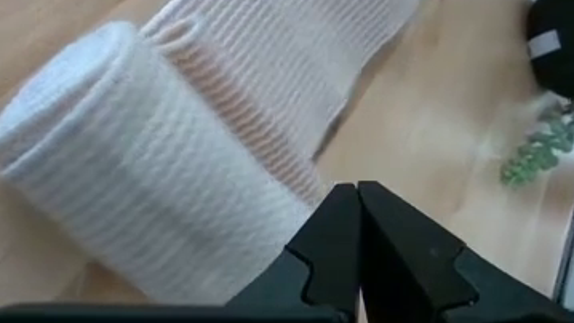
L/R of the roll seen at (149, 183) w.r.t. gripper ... Left
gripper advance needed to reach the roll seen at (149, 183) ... 0.3 in
